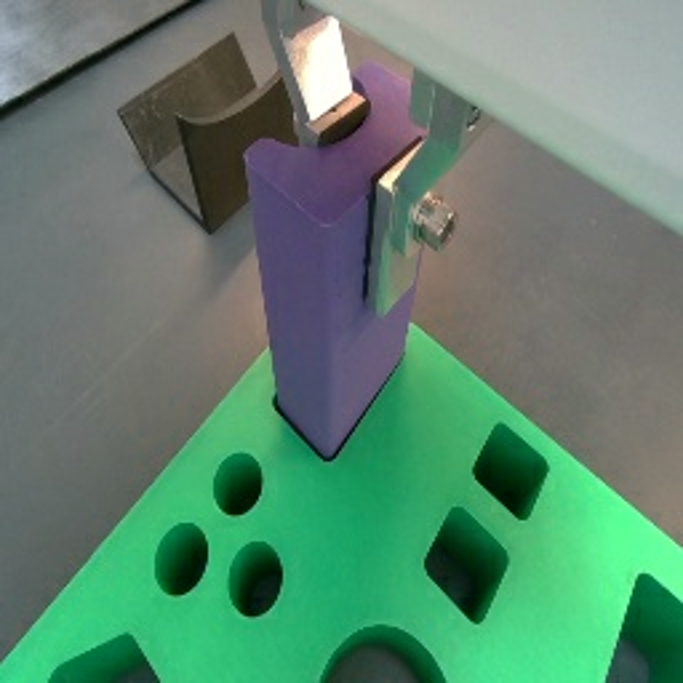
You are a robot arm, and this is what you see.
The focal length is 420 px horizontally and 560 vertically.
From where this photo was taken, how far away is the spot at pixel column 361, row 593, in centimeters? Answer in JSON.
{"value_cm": 16.6}
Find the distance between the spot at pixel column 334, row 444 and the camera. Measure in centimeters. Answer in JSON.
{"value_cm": 19.0}
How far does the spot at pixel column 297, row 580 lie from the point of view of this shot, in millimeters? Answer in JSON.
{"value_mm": 170}
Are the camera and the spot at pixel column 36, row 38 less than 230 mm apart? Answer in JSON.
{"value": false}
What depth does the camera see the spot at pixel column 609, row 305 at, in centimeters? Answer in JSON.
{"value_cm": 28.6}
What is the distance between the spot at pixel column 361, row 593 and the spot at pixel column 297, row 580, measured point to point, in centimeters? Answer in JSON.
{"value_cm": 2.6}
